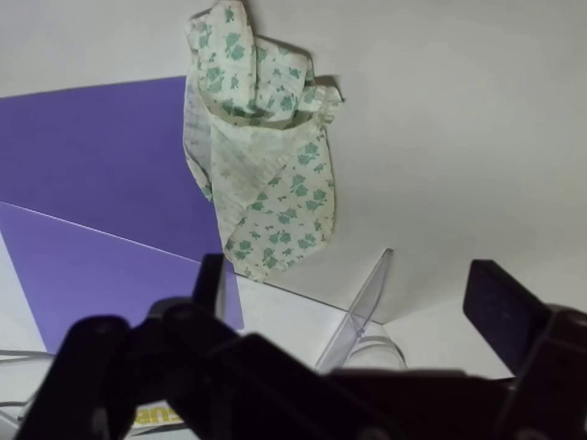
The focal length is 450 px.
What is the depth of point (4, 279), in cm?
54.8
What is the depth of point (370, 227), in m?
0.553
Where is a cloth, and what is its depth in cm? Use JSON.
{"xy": [260, 110], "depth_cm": 46.9}
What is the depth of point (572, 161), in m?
0.536
